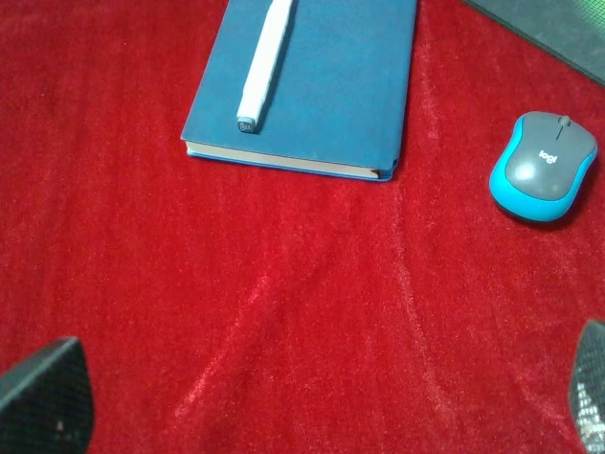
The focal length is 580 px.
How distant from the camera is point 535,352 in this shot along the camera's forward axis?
1.168 ft

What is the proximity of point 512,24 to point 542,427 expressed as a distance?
0.334 metres

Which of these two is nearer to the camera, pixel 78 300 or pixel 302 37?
pixel 78 300

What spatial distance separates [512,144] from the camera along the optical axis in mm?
402

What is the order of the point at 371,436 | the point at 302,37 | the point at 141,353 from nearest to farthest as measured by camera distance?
the point at 371,436, the point at 141,353, the point at 302,37

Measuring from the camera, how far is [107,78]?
0.478m

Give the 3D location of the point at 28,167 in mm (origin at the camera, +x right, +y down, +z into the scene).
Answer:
(-202, -44, 433)

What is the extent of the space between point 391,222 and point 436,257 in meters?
0.039

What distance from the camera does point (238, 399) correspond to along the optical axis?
0.344 meters

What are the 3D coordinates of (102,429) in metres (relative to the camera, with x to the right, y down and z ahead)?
(-0.114, 0.116, 0.337)

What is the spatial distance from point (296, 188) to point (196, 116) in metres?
0.092

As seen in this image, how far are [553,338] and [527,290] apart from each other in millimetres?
33

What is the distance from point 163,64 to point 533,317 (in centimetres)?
34.4

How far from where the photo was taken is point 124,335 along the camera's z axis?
36.5 centimetres

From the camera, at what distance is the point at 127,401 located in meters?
0.344

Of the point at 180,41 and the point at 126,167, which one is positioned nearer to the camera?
the point at 126,167

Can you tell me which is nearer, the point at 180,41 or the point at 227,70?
the point at 227,70

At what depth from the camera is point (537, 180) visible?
0.382 m

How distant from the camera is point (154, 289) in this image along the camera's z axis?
381 mm

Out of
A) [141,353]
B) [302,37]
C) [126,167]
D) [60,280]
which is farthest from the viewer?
[302,37]

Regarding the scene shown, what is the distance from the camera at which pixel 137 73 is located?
0.481 metres

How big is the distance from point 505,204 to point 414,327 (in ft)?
0.354

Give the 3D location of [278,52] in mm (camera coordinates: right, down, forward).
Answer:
(-19, -136, 452)
